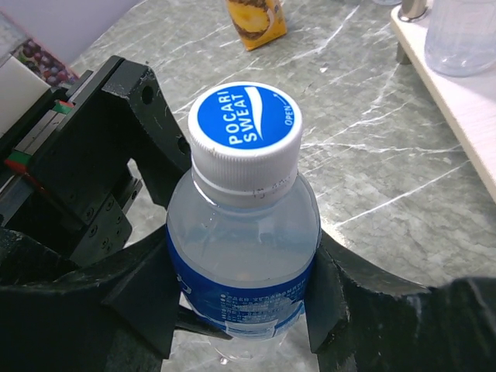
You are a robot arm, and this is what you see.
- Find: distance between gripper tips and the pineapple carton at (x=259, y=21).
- about 39 cm
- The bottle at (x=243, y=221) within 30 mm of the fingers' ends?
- no
